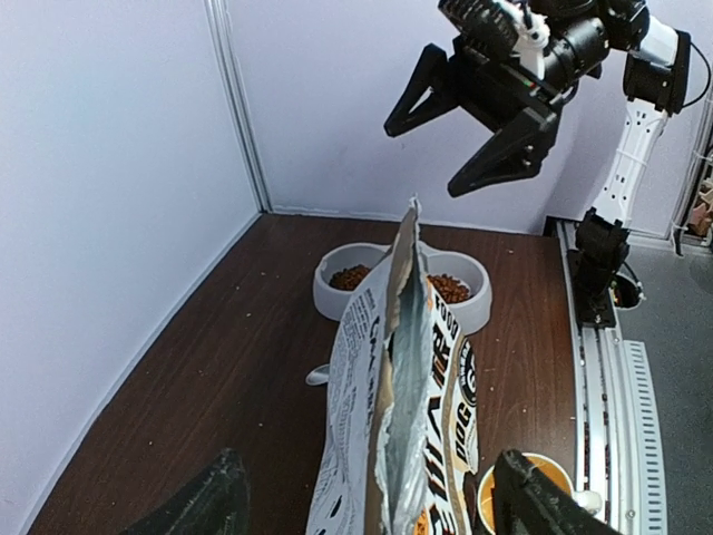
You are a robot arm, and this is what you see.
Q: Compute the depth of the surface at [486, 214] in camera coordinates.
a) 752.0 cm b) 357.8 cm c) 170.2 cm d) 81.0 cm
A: d)
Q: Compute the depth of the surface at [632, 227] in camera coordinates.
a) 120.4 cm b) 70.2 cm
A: b)
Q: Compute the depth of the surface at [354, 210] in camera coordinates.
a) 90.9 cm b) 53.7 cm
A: a)
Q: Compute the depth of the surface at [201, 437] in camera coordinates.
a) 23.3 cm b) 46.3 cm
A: b)
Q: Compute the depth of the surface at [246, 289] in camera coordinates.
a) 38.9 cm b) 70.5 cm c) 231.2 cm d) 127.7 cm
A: b)
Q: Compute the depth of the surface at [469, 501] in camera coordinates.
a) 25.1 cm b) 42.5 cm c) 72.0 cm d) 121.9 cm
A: a)
